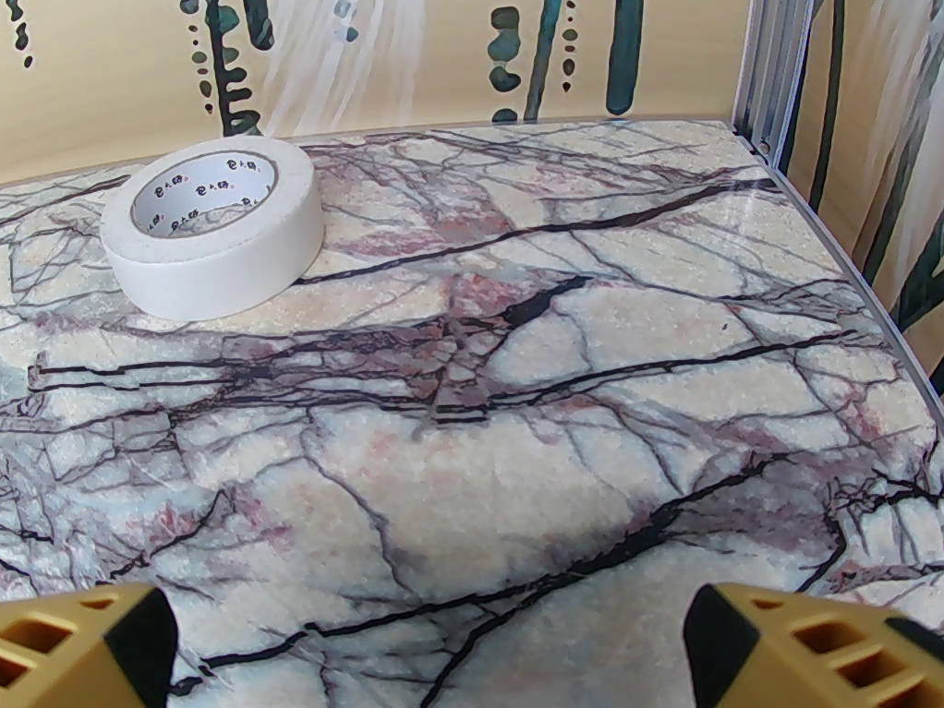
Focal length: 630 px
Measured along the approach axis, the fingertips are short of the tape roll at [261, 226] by 19.4 cm.
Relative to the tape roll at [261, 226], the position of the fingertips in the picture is lower.
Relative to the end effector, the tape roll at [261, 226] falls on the left.
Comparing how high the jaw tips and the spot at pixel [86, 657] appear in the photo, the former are higher.
